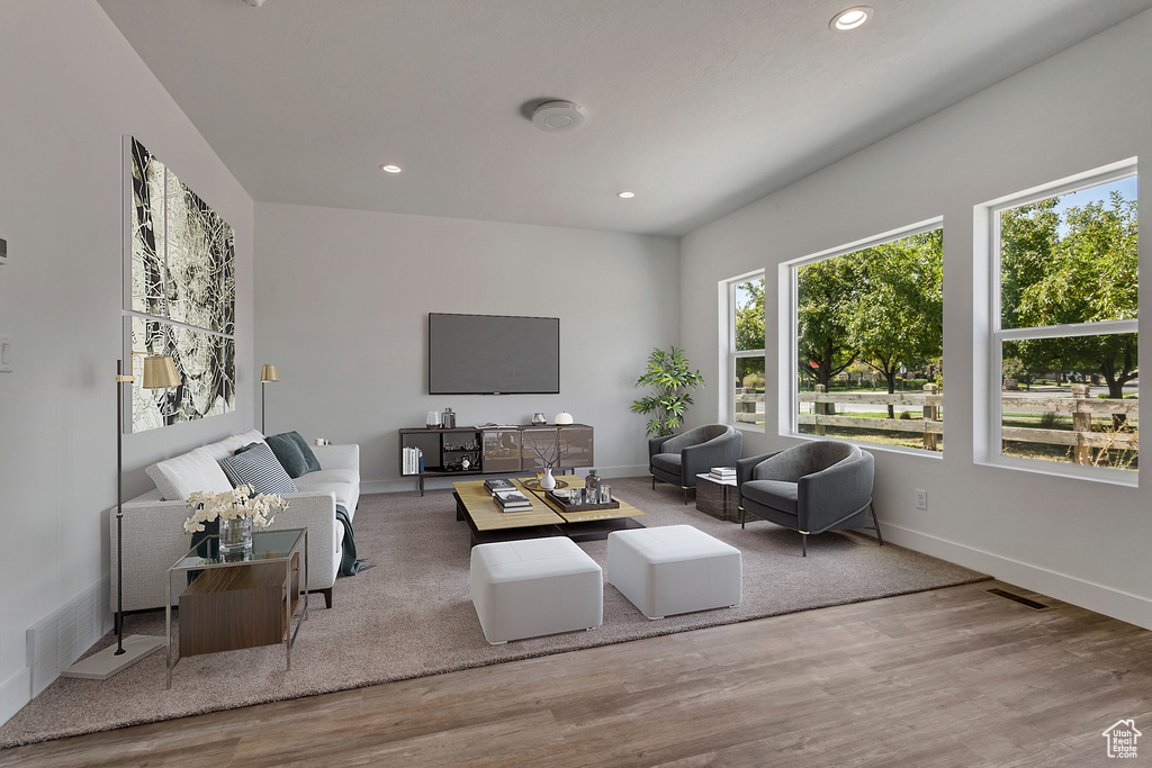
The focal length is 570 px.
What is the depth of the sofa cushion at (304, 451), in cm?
466.8
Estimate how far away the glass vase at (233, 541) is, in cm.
238.9
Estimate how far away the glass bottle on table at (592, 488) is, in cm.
391.1
